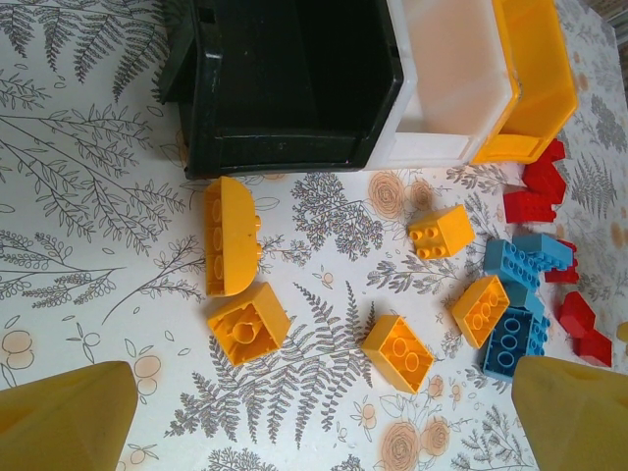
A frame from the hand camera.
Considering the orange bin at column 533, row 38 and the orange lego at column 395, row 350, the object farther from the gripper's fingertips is the orange bin.
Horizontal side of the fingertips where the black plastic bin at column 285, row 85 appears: left
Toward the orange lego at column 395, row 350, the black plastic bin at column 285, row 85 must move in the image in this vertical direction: down.
